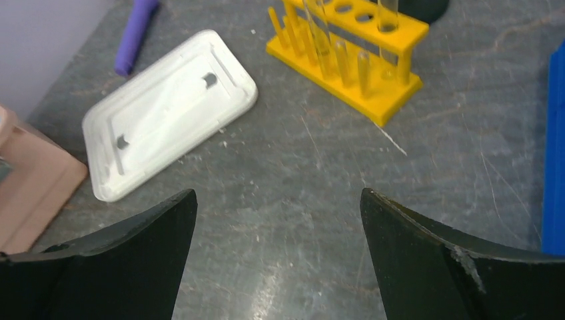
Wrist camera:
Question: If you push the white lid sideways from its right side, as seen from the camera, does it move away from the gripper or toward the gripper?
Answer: away from the gripper

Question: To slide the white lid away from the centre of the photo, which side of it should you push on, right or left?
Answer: right

